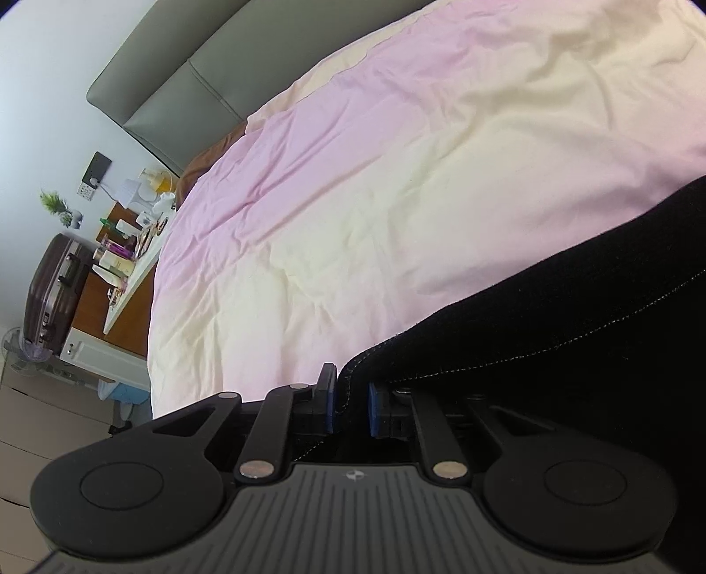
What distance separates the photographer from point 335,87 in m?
0.482

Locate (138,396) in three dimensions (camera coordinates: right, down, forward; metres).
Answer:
(-1.409, 0.699, 1.758)

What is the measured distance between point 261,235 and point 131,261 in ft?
3.001

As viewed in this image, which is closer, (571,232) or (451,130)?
(571,232)

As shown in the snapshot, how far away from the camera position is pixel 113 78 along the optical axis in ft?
2.130

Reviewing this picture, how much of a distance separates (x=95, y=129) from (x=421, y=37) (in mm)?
1171

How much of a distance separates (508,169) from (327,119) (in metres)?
0.317

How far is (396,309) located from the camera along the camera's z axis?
0.887 ft

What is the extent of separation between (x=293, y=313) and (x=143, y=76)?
0.930 meters

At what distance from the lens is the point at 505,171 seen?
0.251m

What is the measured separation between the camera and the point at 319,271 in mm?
344

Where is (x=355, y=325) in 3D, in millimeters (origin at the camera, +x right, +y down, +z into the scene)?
(4, 30, 289)

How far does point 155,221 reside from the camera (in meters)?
1.043

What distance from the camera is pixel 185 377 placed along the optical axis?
1.325 feet

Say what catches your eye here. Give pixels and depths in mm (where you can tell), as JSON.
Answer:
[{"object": "grey headboard", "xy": [185, 80], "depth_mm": 694}, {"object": "dark suitcase", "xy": [53, 292]}, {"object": "cluttered side table", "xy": [128, 247], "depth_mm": 1087}, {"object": "black pants", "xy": [552, 336]}]

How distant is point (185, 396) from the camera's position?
0.387 meters

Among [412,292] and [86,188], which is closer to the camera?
[412,292]

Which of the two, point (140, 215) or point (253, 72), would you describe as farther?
point (140, 215)
